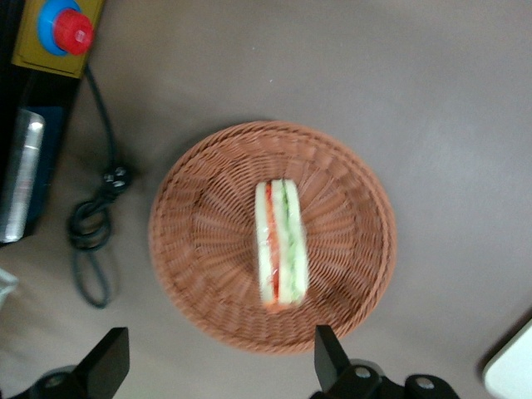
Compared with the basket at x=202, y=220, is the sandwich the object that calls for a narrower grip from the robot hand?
yes
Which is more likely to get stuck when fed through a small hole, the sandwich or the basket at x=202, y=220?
the basket
